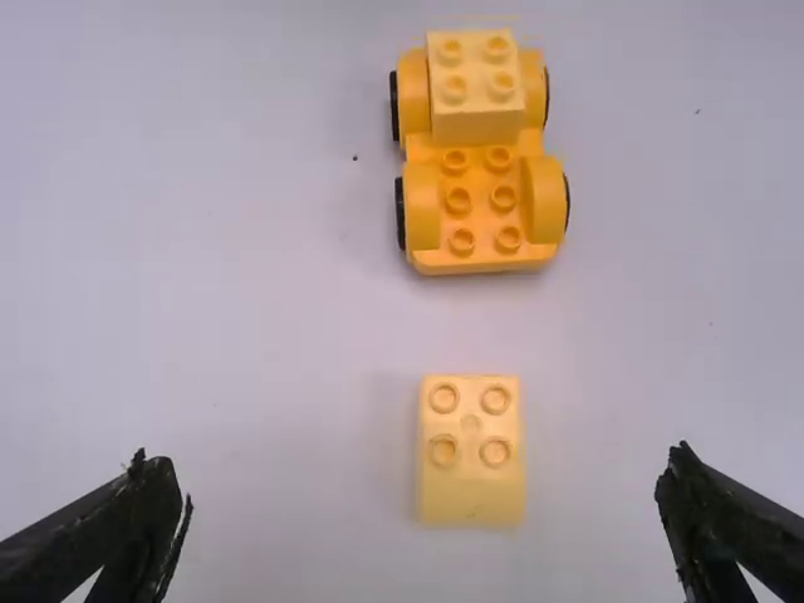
Aiming the tool tip at the yellow block at (x=471, y=484) without moving forward requires 1.7 cm right and 4.2 cm down.
To be level with the yellow block at (x=471, y=484), the gripper must still advance 4.0 cm.
